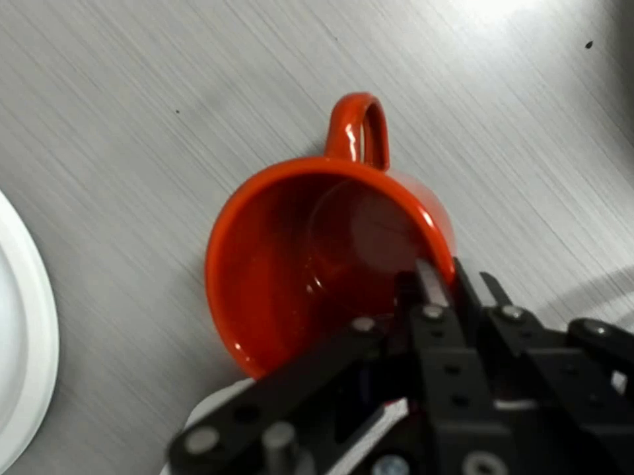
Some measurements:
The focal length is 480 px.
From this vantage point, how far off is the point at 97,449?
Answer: ~28.5 centimeters
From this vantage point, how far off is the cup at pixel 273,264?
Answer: ~20.7 centimeters
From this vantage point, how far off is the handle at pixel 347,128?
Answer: ~17.2 centimeters
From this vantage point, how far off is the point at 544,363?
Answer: ~9.8 centimeters
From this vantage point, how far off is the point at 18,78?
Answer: ~25.6 centimeters
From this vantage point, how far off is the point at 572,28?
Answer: ~22.6 centimeters
